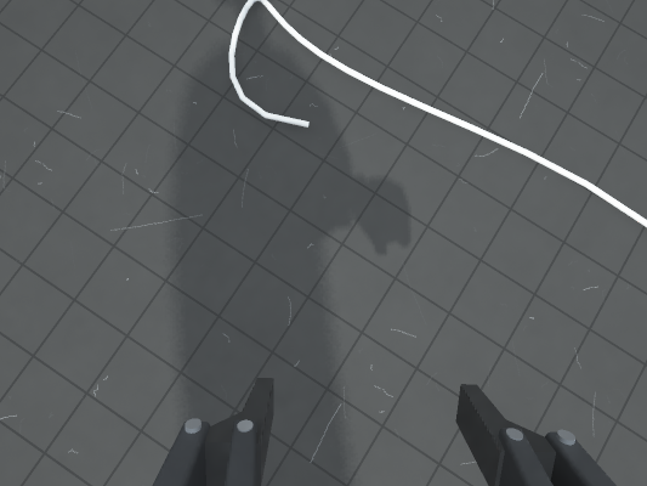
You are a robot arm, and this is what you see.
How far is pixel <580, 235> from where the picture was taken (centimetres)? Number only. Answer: 26.6
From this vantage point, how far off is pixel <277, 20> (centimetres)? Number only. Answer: 27.6
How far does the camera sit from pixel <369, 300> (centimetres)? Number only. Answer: 25.5
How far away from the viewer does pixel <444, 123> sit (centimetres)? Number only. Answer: 27.3
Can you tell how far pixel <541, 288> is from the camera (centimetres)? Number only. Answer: 26.1
